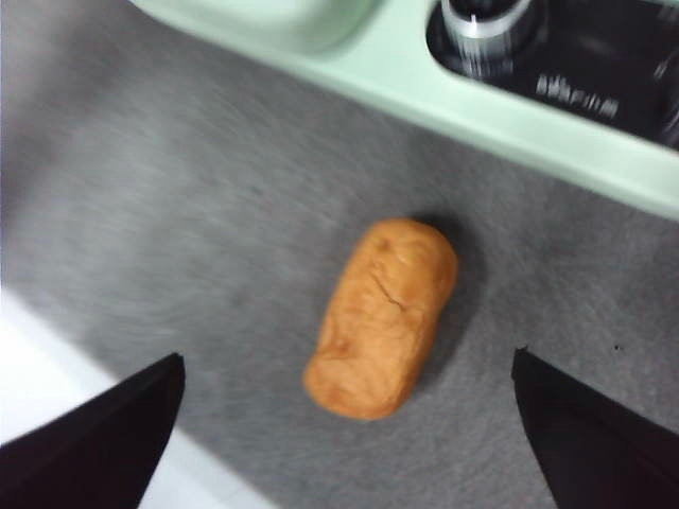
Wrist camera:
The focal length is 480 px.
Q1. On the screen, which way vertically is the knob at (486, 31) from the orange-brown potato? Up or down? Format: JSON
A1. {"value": "up"}

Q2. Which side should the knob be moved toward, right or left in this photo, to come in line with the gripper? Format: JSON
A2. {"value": "left"}

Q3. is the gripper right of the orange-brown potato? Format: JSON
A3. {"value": false}

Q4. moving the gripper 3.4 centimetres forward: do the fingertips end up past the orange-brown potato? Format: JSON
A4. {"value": false}

